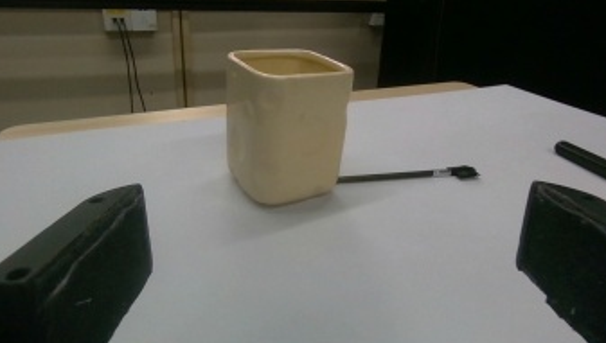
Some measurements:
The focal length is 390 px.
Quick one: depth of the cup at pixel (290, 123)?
0.280 meters
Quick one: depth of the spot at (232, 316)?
0.218 meters
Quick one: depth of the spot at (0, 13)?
1.115 meters
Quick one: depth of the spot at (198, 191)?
0.331 meters
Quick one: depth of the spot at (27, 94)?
1.237 meters
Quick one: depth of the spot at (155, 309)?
0.218 meters
